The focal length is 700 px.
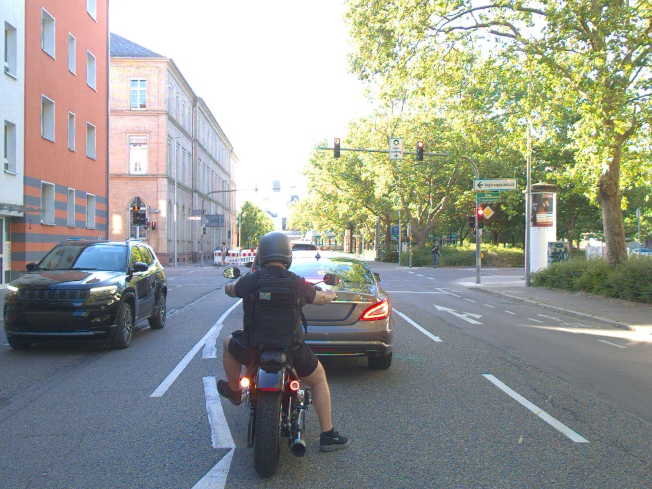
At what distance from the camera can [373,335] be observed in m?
7.92

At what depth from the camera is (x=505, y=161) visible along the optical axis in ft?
166

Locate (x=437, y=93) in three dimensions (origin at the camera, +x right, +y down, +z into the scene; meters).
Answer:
(4.27, -5.55, 27.10)

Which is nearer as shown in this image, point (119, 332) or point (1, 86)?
point (119, 332)

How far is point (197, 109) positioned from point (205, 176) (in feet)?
26.4

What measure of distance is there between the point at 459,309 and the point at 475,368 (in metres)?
9.04

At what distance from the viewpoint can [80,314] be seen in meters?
10.3

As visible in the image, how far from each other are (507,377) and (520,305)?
1169 cm

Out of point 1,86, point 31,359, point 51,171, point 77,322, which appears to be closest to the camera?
point 31,359

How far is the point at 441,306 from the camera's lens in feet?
61.3

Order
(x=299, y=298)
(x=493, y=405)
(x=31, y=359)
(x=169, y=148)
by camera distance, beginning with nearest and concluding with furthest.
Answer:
1. (x=299, y=298)
2. (x=493, y=405)
3. (x=31, y=359)
4. (x=169, y=148)

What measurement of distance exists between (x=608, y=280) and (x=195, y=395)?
53.3 feet

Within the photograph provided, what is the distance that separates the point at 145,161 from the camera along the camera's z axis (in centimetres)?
4848

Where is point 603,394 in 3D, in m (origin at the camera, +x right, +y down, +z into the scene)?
(3.00, 1.55, 7.69)

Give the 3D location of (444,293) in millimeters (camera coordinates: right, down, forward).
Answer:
(4054, 1608, 24250)

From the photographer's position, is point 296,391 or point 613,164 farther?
point 613,164

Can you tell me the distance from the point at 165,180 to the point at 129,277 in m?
37.9

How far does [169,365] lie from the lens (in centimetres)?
909

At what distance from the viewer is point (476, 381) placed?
818cm

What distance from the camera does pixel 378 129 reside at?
5257cm

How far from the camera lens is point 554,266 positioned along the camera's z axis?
24.7 m

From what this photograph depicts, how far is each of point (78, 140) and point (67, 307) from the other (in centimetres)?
1788

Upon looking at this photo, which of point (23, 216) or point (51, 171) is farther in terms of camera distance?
point (51, 171)
